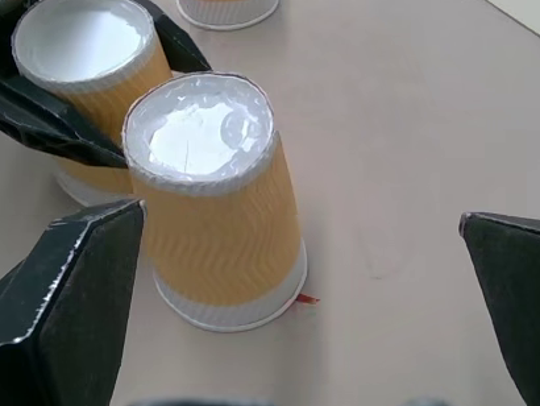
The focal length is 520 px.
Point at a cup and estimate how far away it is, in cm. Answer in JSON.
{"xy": [204, 154], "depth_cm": 17.2}
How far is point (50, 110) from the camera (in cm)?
19.3
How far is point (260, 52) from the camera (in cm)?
33.3
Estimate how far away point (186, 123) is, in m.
0.18
